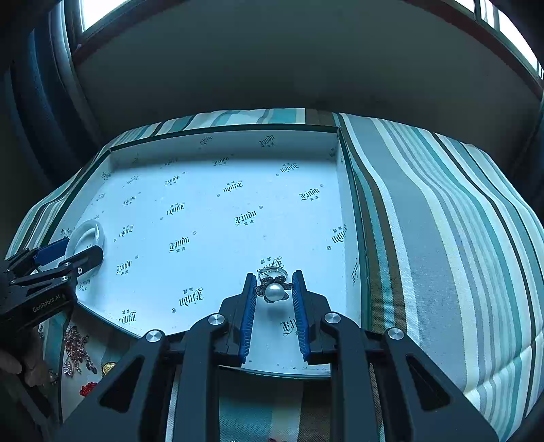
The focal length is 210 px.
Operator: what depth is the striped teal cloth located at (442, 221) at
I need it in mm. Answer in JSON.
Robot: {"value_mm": 156}
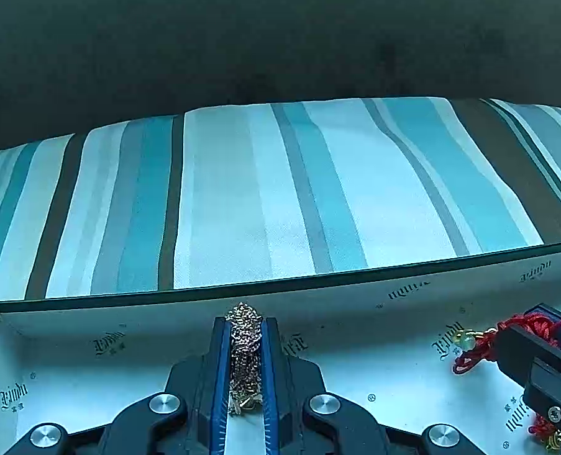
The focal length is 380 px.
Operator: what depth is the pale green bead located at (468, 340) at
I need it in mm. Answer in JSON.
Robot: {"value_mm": 150}
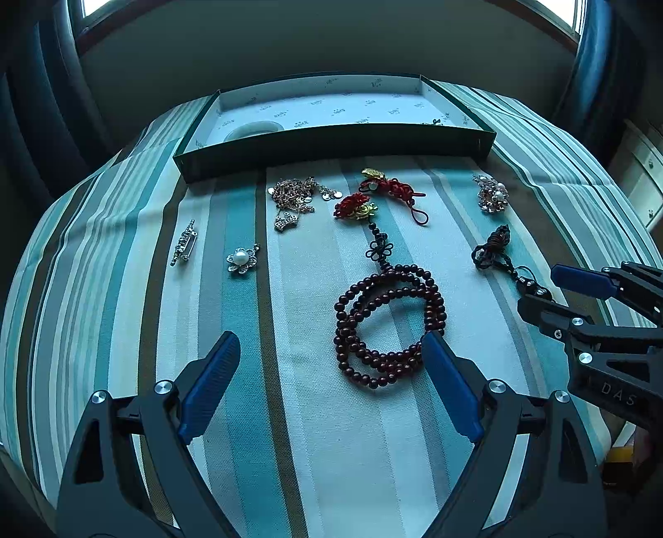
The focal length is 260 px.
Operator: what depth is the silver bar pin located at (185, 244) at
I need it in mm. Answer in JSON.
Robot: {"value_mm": 165}
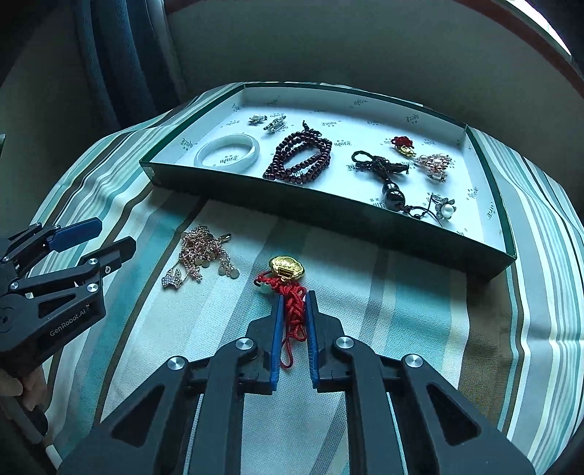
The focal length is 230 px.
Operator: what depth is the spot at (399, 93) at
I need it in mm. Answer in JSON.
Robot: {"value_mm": 503}
